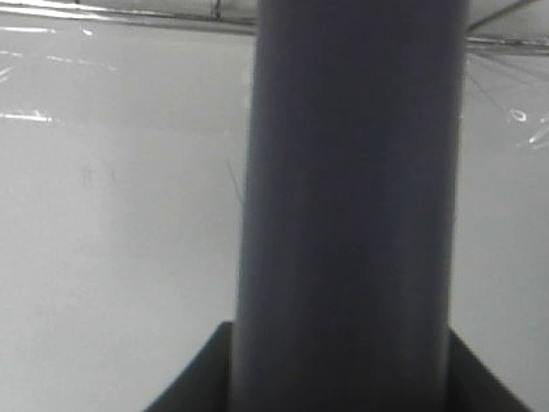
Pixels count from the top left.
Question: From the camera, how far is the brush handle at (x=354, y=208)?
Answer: 3.4 in.

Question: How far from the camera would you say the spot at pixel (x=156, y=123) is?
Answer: 7.7 in.

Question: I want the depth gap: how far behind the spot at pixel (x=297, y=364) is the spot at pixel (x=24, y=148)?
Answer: 4.2 in.

